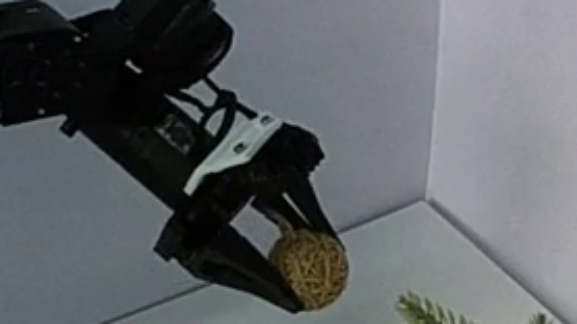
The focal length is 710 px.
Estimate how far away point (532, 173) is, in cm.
73.0
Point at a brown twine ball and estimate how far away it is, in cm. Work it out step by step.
Position in the image: (312, 260)
Edge pixels: (286, 225), (337, 296)
Size in pixels = √((337 - 286)² + (296 - 225)²) = 87 px
Real size ≈ 5.8 cm
Distance from the camera = focal length × real size / size in pixels = 710 × 5.8 / 87 = 47.3 cm
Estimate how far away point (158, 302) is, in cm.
83.7
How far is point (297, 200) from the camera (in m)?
0.454
